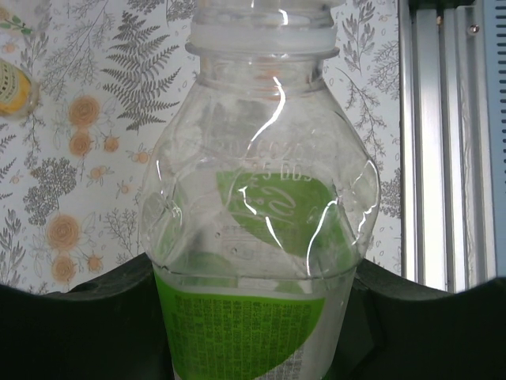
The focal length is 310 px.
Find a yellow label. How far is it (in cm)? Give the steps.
Position in the image: (14, 83)
Edge pixels: (15, 67), (15, 112)
Size in the image = 112 - 67 = 45 px
True size: about 5.0 cm
Depth = focal length * true size / size in the image = 310 * 5.0 / 45 = 34.4 cm
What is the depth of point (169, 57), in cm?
37.4
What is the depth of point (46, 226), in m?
0.36
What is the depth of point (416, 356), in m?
0.05
